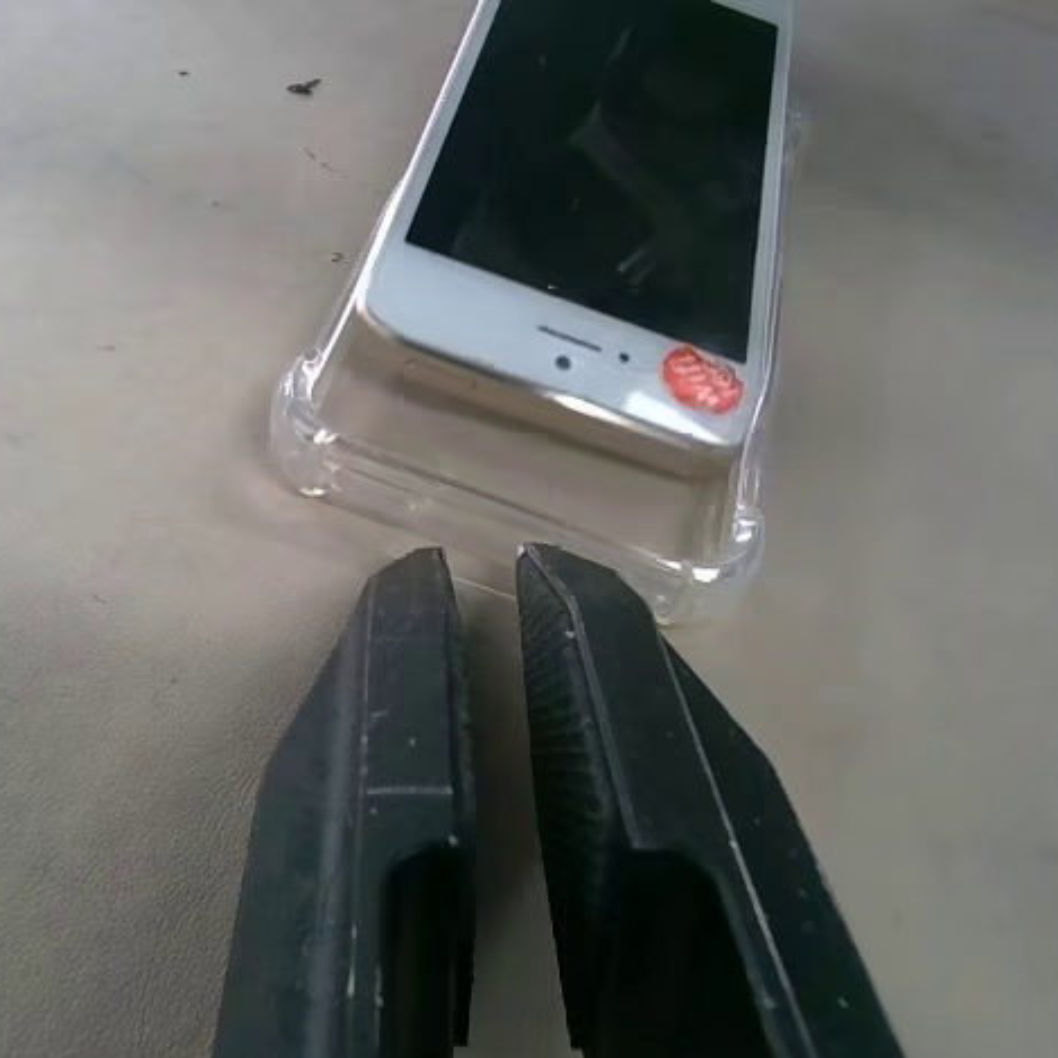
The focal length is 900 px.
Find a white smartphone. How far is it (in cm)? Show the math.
Position in the image: (576, 249)
Opposite edges: (429, 121), (776, 250)
Size in the image = √((776 − 429)² + (250 − 121)²) = 370 px
Physical size ≈ 5.4 cm
Depth = focal length × physical size / size in the image = 900 × 5.4 / 370 = 13.1 cm
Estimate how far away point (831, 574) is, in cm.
12.2
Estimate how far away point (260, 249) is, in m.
0.13
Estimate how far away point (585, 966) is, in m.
0.06
